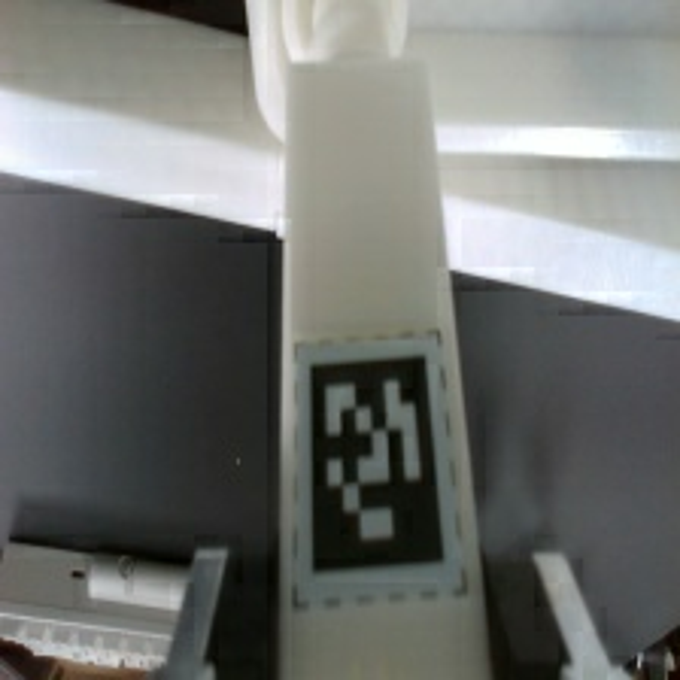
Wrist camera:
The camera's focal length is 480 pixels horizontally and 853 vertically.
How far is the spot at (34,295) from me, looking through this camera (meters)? 0.240
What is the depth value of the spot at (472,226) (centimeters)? 16.2
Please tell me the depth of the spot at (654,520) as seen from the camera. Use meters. 0.347
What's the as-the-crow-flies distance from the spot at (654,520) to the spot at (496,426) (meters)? 0.151
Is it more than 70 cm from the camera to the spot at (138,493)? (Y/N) N
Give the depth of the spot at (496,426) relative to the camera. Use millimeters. 290
